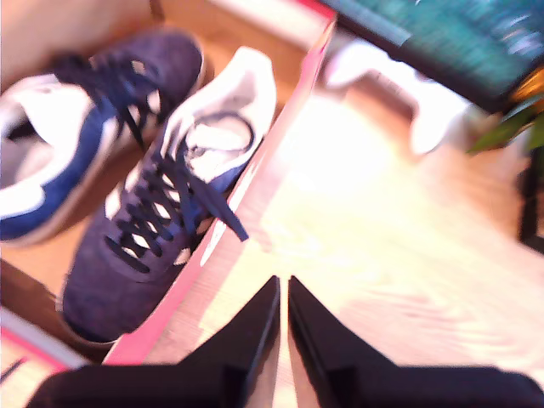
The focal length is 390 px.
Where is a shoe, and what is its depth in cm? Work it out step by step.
Position in the image: (140, 240)
Opposite edges: (83, 338), (275, 89)
Apparent span = √((275 - 83)² + (338 - 89)²) = 314 px
Actual span ≈ 25.3 cm
Distance = focal length · actual span / apparent span = 390 · 25.3 / 314 = 31.4 cm
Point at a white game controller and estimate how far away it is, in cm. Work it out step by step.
Position in the image: (435, 104)
Opposite edges: (340, 50), (446, 130)
Apparent span = √((446 - 340)² + (130 - 50)²) = 133 px
Actual span ≈ 15.2 cm
Distance = focal length · actual span / apparent span = 390 · 15.2 / 133 = 44.6 cm
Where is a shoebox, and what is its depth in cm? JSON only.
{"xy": [295, 61], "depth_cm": 39.1}
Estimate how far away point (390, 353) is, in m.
0.36
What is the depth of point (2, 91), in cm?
31.2
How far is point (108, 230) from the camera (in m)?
0.31
